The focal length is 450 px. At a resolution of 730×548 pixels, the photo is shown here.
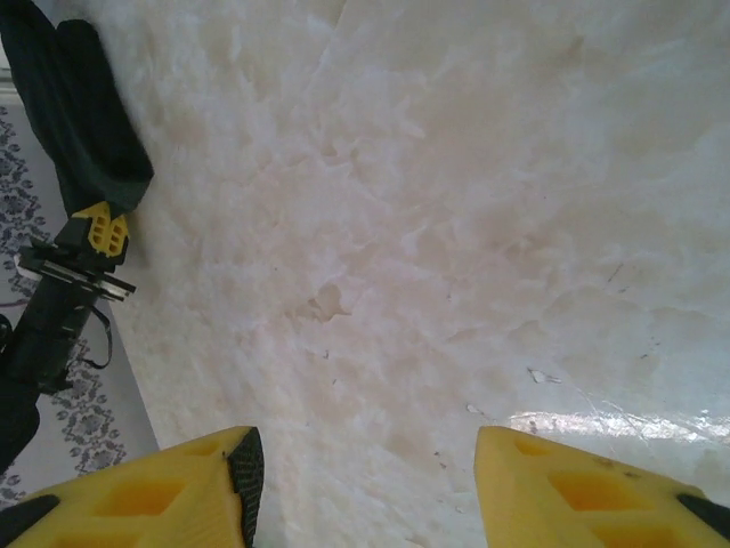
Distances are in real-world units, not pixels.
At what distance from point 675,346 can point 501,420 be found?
102mm

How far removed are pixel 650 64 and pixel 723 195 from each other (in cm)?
5.7

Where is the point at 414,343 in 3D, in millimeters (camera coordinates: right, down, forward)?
(31, 41, 286)

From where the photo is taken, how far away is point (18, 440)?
406 millimetres

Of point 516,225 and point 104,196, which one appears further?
point 104,196

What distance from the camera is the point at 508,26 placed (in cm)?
20.0

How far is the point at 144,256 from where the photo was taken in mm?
550

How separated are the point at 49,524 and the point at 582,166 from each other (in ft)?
0.687

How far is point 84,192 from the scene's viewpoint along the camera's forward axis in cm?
49.6

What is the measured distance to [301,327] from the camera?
0.365m

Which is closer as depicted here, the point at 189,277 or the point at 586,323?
the point at 586,323

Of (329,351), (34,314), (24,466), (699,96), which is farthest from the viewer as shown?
(24,466)

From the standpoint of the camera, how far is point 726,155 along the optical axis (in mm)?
161

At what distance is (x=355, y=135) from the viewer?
276 millimetres

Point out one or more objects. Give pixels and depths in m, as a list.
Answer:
- black t-shirt (80,114): 0.473 m

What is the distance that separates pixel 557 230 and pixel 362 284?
0.136 metres

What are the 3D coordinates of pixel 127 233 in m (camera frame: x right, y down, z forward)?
(-0.277, -0.053, 0.519)

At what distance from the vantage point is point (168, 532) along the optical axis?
5.6 cm
